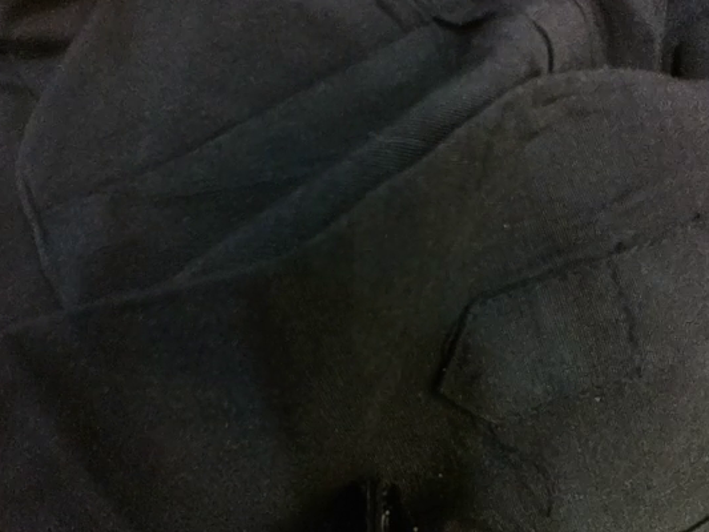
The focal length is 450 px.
What is the distance between the surface at [33, 412] and the surface at [367, 149], measured point to point? No need to be exact. Answer in a sentence.
distance from the surface at [33, 412] to the surface at [367, 149] is roughly 10 cm

Tell me if the surface at [479, 96] is nearer to the camera than 5 cm. (Y/N)
N.

depth of the surface at [188, 383]
No need to be exact. Answer in a sentence.
The scene depth at the surface at [188, 383] is 9 cm.

How far from the surface at [188, 383] is the surface at [683, 460]? No need to be exact. Answer in a sentence.
The Euclidean distance from the surface at [683, 460] to the surface at [188, 383] measures 12 cm.

